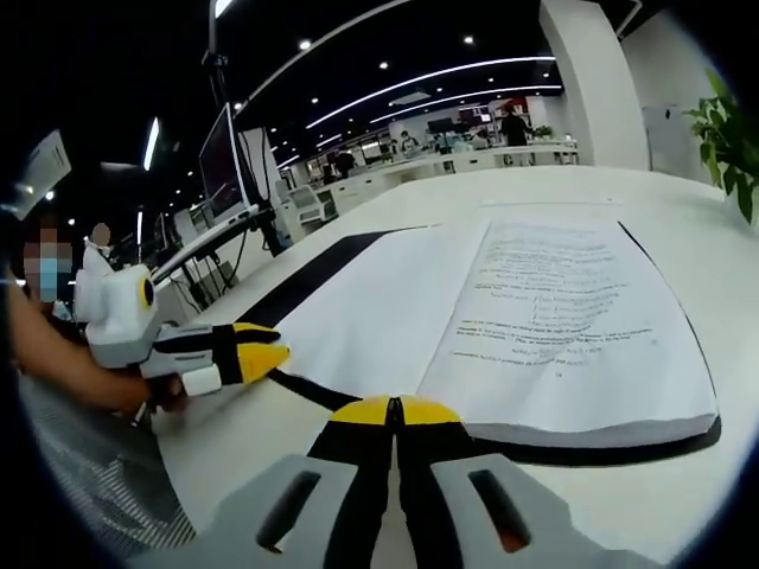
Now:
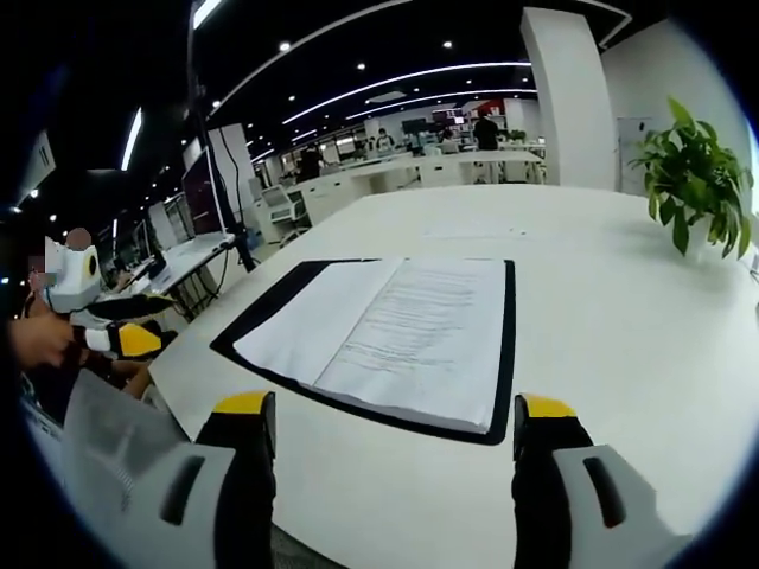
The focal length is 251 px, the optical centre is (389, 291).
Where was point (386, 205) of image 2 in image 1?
[433, 184]
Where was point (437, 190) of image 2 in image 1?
[482, 171]
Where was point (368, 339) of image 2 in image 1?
[496, 314]
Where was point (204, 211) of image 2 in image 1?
[223, 184]
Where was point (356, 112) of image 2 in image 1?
[380, 115]
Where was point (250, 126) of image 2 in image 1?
[274, 130]
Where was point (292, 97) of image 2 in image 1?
[315, 99]
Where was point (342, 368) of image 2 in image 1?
[468, 367]
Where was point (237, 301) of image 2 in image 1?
[261, 284]
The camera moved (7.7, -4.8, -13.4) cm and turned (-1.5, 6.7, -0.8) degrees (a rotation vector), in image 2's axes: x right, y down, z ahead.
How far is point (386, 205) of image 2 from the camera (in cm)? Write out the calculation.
In image 1: (433, 184)
Lens distortion: too large to triangulate
Estimated depth ~ 92.0 cm
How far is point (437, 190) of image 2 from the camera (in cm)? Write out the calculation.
In image 1: (482, 171)
Lens distortion: too large to triangulate
Estimated depth ~ 99.1 cm
